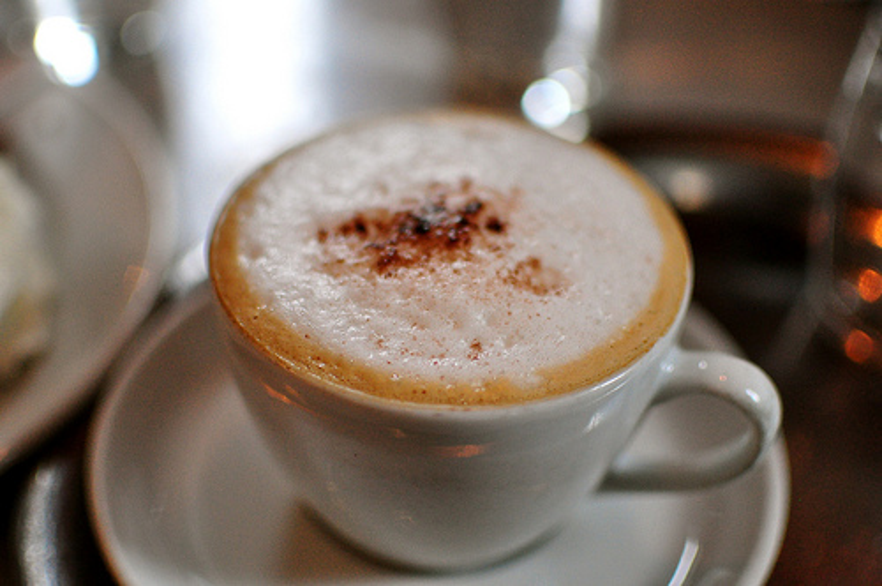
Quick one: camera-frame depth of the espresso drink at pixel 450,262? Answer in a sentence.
The distance between the lens and the espresso drink at pixel 450,262 is 22.2 cm.

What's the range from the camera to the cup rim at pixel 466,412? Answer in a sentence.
Measured from the camera, the cup rim at pixel 466,412 is 19.5 cm away.

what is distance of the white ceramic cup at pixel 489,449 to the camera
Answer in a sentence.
The scene depth at the white ceramic cup at pixel 489,449 is 20.2 cm.

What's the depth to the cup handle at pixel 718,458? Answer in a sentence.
Seen from the camera, the cup handle at pixel 718,458 lies at a depth of 22.9 cm.

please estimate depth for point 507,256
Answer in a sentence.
Seen from the camera, point 507,256 lies at a depth of 22.4 cm.

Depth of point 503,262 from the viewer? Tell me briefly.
The camera is separated from point 503,262 by 22.2 cm.

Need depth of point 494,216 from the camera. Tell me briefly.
The depth of point 494,216 is 23.4 cm.

